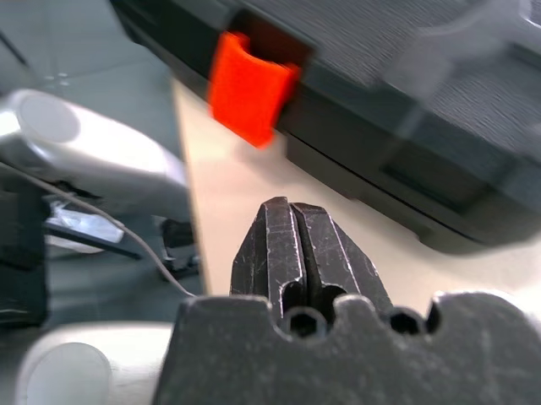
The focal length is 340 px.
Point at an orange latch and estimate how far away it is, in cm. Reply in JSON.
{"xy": [250, 88], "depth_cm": 14.3}
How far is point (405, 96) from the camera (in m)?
0.13
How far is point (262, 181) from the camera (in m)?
0.20
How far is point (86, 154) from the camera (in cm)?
34.2
